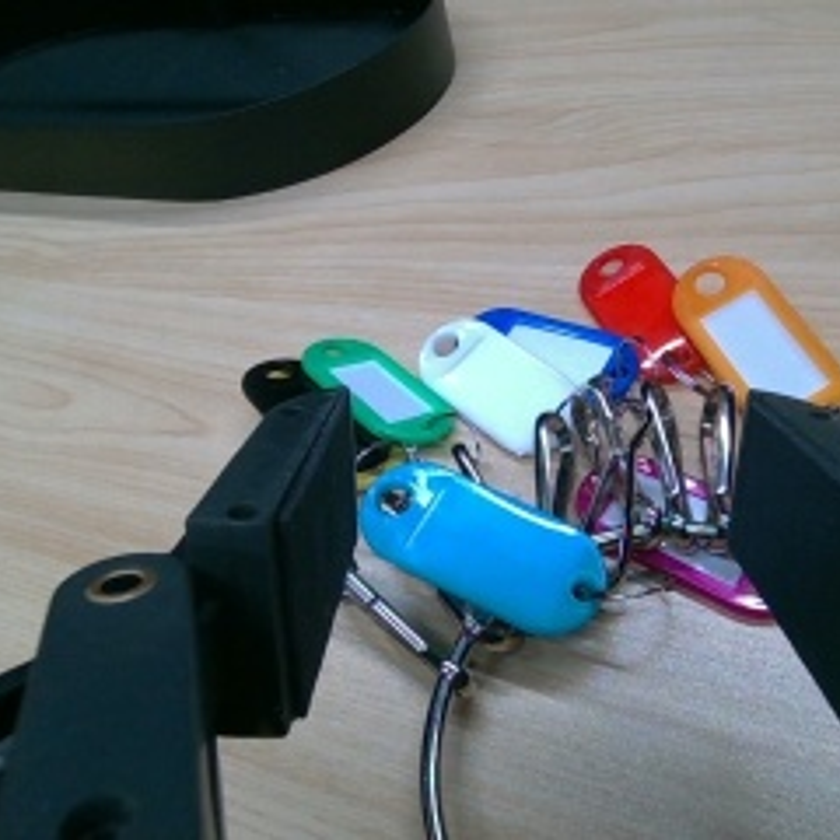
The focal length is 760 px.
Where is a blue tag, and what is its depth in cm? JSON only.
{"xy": [484, 547], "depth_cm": 13.8}
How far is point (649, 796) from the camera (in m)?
0.122
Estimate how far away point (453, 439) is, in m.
0.176
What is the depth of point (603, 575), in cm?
13.9
